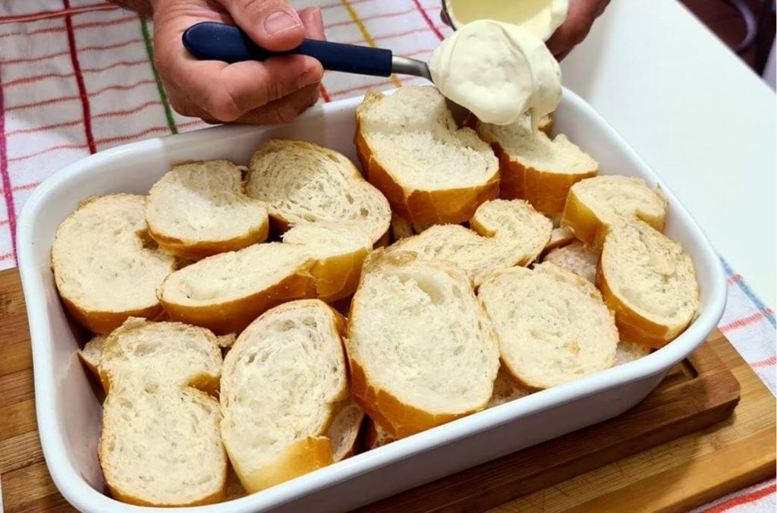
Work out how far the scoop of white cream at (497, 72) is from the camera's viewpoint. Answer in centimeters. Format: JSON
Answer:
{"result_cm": 51.1}
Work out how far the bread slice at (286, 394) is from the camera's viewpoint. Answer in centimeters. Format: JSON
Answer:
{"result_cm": 43.7}
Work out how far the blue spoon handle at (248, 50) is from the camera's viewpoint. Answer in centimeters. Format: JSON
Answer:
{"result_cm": 49.5}
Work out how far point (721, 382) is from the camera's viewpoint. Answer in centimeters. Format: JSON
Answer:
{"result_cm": 49.8}
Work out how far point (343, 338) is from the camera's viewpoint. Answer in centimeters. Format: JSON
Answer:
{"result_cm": 45.2}
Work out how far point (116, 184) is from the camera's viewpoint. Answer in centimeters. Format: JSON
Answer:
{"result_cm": 51.0}
